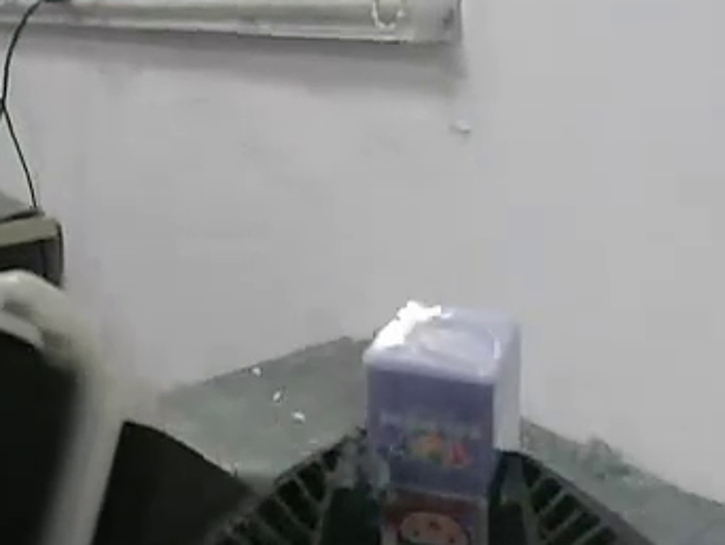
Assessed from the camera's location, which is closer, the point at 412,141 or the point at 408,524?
the point at 408,524

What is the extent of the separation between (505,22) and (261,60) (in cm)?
28.1

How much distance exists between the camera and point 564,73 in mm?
615

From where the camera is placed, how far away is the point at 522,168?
0.656 metres

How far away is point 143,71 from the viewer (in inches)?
39.78

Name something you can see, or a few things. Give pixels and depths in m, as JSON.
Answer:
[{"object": "eraser", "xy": [437, 488], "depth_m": 0.125}]

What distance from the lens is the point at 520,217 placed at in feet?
2.192

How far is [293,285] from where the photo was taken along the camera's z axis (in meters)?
0.913

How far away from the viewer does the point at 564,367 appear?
0.671 meters

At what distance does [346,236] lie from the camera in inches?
32.76

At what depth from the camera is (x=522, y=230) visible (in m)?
0.670

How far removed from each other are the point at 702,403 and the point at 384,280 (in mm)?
306

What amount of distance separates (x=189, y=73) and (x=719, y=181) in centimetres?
56.6

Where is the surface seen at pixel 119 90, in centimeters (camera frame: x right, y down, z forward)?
(-25.4, -19.3, 106.0)

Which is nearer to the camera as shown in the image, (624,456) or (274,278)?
(624,456)

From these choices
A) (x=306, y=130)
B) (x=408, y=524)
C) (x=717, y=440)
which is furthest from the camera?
(x=306, y=130)

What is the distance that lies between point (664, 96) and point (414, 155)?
22.9 centimetres

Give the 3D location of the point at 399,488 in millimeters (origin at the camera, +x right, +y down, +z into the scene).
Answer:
(5, 29, 126)
